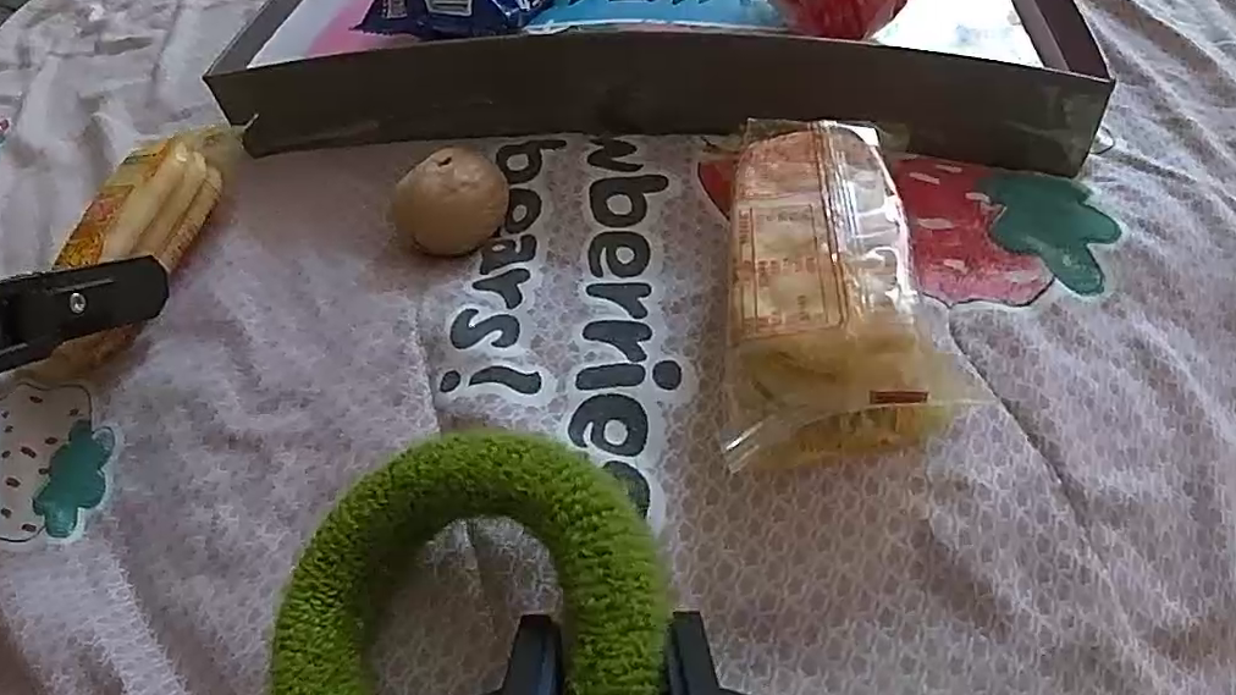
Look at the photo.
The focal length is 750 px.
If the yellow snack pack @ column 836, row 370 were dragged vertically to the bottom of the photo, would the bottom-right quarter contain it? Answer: yes
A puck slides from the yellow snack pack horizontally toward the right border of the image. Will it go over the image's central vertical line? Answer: no
